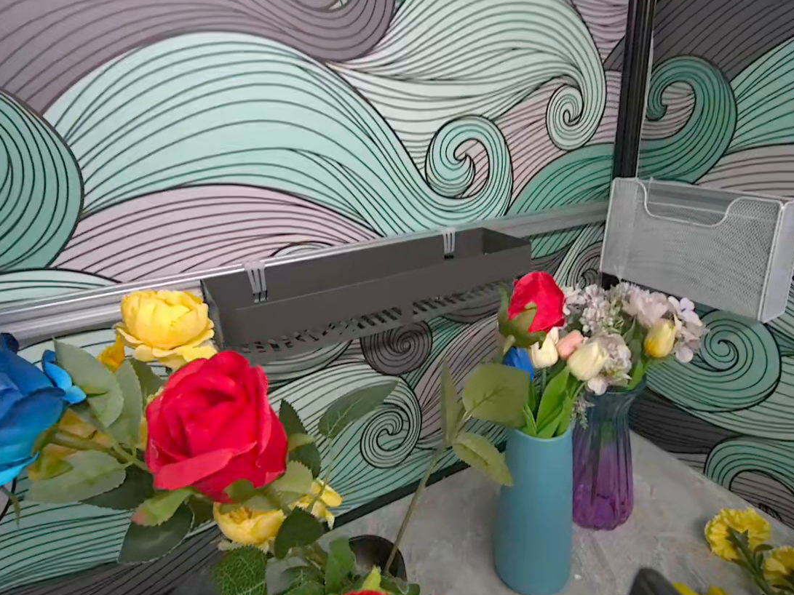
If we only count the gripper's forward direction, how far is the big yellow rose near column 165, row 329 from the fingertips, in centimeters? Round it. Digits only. 20
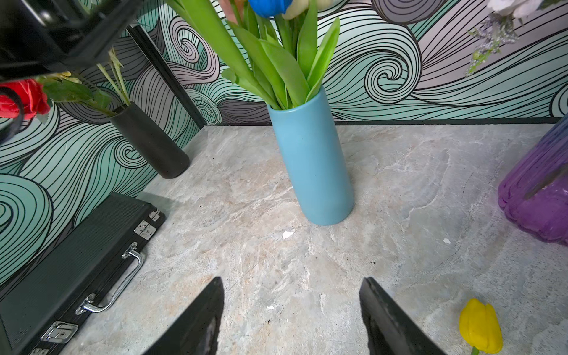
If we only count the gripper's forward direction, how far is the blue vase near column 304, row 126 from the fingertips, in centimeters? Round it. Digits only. 17
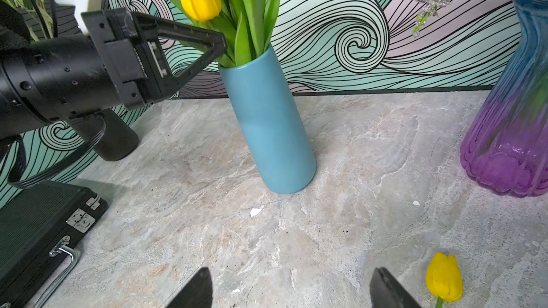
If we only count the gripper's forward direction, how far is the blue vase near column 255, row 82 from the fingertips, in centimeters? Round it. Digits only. 21
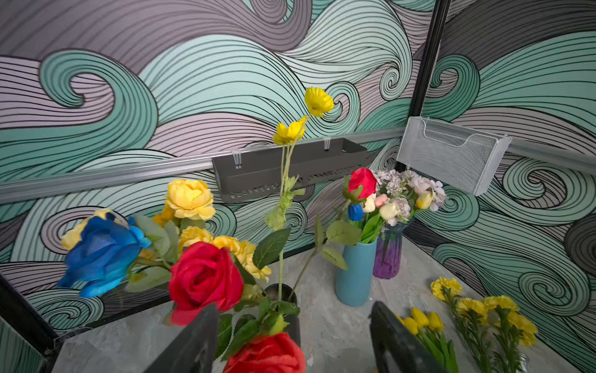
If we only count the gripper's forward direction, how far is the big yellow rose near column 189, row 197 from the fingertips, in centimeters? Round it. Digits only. 17
